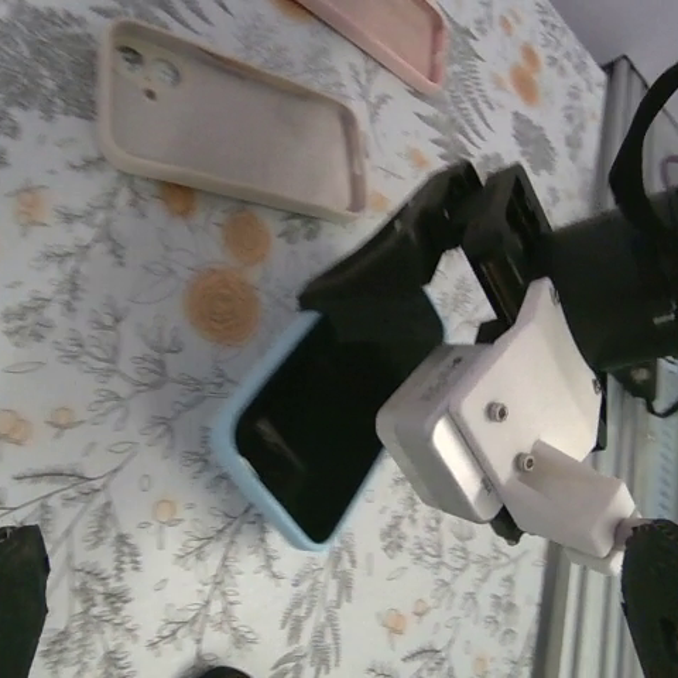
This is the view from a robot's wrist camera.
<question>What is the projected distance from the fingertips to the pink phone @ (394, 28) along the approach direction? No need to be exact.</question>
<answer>About 40 centimeters.</answer>
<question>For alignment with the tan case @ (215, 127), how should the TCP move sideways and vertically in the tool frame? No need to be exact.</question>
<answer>Slide 6 centimeters to the left and 4 centimeters up.</answer>
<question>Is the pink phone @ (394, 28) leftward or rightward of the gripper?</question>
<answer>The answer is right.</answer>
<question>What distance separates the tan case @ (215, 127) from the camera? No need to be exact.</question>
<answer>31 centimeters, roughly.</answer>
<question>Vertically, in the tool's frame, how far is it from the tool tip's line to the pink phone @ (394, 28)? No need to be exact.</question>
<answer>Roughly 9 centimeters up.</answer>
